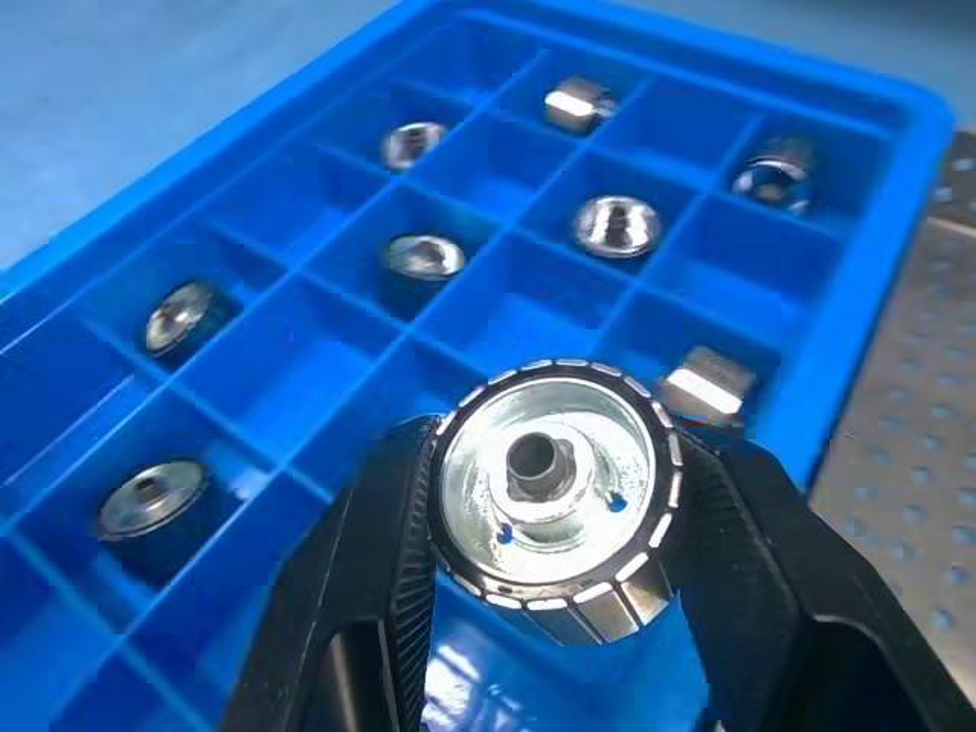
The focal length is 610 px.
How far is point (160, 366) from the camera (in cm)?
20.1
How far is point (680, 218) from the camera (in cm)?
20.9
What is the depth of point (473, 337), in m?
0.22
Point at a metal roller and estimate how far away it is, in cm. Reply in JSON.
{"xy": [557, 464], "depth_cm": 8.1}
